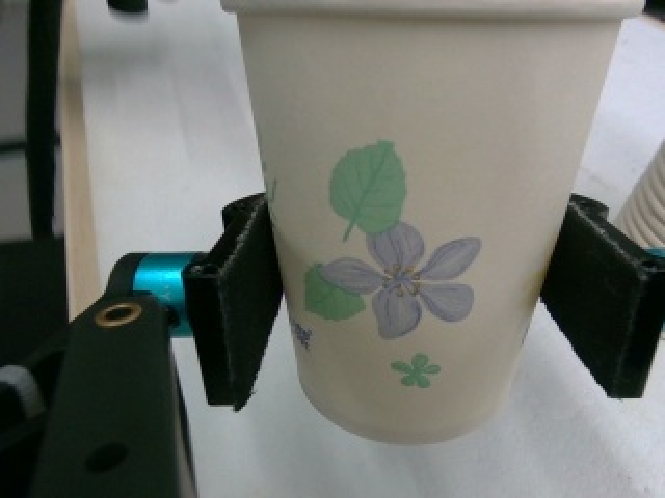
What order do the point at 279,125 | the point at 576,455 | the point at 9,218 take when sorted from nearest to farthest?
the point at 279,125, the point at 576,455, the point at 9,218

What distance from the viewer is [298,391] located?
0.549 ft

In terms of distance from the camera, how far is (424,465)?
14.7 centimetres

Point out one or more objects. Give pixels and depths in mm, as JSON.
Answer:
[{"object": "cup", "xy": [422, 208], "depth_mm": 68}]

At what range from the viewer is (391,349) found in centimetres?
8.5

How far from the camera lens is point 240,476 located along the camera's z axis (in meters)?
0.148

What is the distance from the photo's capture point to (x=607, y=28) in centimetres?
5.9

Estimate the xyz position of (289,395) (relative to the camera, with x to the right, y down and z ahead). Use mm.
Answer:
(-15, 53, 166)

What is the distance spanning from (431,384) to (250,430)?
0.301 ft

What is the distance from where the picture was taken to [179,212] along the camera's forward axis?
236 millimetres

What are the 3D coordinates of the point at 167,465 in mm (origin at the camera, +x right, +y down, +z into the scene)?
(-16, 22, 47)

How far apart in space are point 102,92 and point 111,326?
311 mm

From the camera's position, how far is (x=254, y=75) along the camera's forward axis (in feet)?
0.241

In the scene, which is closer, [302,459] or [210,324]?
[210,324]

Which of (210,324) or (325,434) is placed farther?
(325,434)

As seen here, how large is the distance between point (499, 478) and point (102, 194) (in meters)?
0.229

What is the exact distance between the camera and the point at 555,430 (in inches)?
5.98
